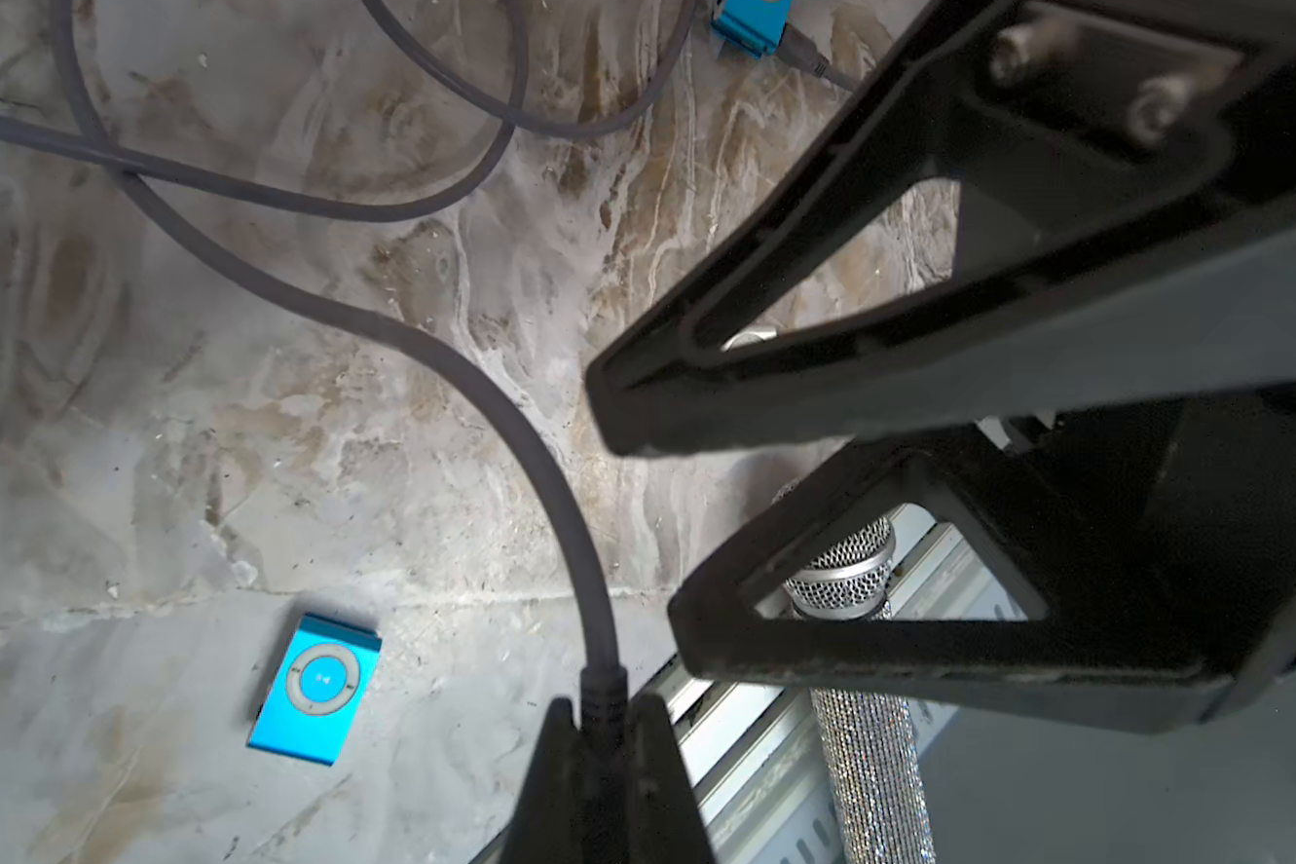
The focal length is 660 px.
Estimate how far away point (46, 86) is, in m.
0.186
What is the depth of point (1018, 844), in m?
0.367
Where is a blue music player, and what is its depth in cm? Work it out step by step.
Position in the image: (331, 655)
Edge pixels: (278, 677), (357, 709)
Size in pixels = √((357 − 278)² + (709 − 677)²) = 85 px
True size ≈ 2.7 cm
Distance from the camera = focal length × true size ÷ size in pixels = 660 × 2.7 ÷ 85 = 21.0 cm
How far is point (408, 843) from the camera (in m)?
0.237
